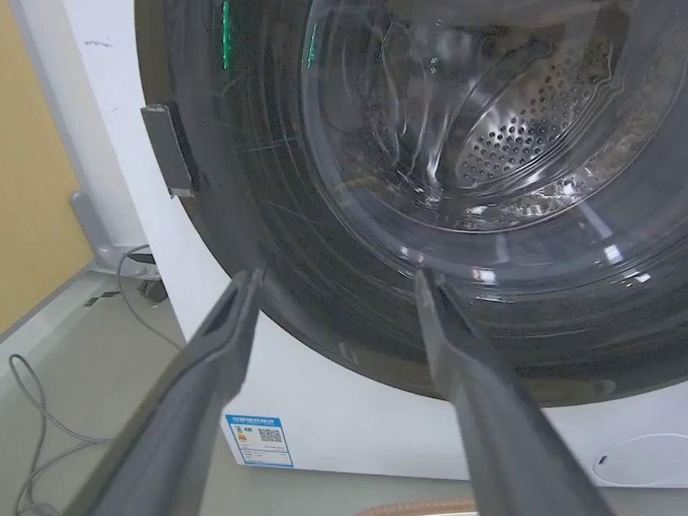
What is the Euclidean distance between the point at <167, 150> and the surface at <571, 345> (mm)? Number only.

335

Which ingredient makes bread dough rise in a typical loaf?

Yeast

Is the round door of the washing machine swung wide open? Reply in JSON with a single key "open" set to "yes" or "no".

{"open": "no"}

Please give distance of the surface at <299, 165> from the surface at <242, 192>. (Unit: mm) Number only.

47

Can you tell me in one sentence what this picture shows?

Two dark gripper fingers reach toward the round, glass-fronted door of a white front-loading washing machine.

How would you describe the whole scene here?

A white front-loading machine with a big dark-rimmed round door fills most of the view, and a perforated metal drum shows through the glass. Two dark gripper fingers stretch in from the bottom edge. On the left, a grey cable lies on a pale floor near a yellowish panel and a white wall.

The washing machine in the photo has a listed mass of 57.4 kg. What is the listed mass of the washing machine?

57.4 kg

